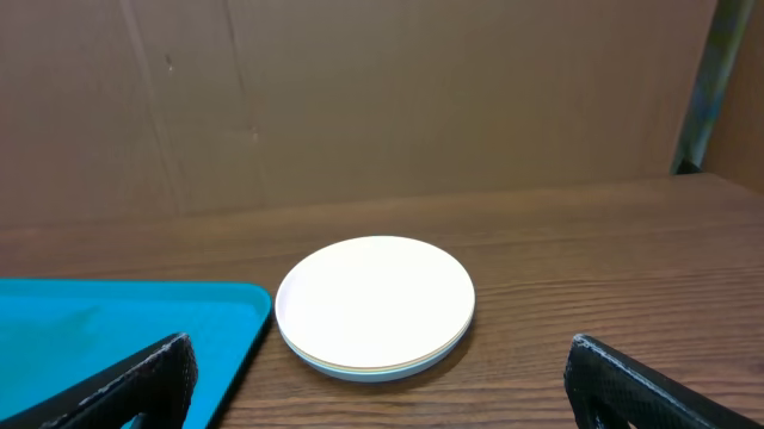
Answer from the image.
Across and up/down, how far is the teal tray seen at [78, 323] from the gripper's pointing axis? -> 315 mm to the left, then 200 mm down
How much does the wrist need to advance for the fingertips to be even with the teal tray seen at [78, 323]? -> ~242 mm
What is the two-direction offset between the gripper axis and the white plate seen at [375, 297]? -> 5 mm to the left, then 167 mm down
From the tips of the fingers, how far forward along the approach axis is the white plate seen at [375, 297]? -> ~247 mm
